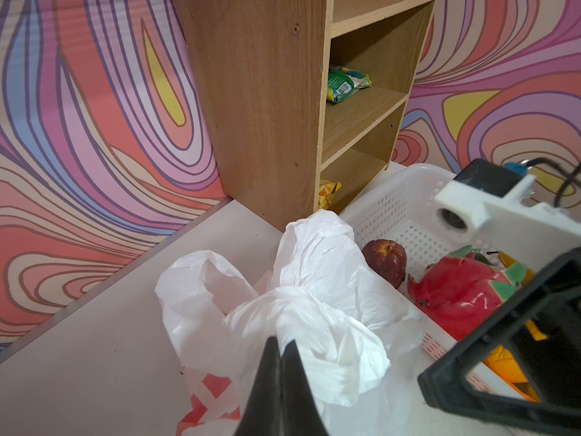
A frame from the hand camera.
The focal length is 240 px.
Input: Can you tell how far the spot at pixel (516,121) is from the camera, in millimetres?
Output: I'd estimate 498 mm.
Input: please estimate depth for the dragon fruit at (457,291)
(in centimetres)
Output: 30.2 cm or so.
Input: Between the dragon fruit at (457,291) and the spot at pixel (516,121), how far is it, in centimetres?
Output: The distance is about 40.6 cm.
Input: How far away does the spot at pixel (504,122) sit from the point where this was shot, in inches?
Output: 20.1 in, roughly.
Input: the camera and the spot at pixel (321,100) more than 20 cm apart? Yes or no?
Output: Yes
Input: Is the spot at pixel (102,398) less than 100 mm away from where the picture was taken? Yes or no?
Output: No
